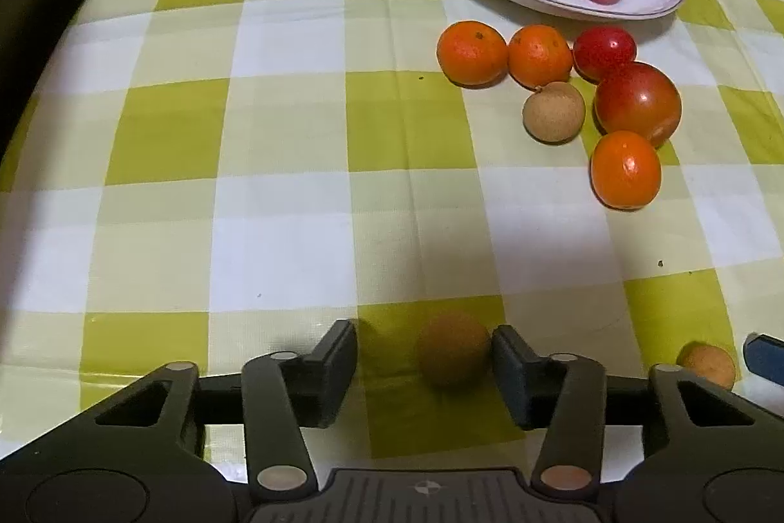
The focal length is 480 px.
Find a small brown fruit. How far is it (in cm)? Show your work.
Position in the image: (555, 113)
Edge pixels: (539, 91), (571, 138)
Apparent size = sqrt((571 - 539)^2 + (138 - 91)^2) = 57 px
Physical size ≈ 2.5 cm
Distance from the camera = focal length * physical size / apparent size = 480 * 2.5 / 57 = 21.1 cm
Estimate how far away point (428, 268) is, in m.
0.182
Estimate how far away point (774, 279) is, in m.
0.201
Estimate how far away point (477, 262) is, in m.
0.186
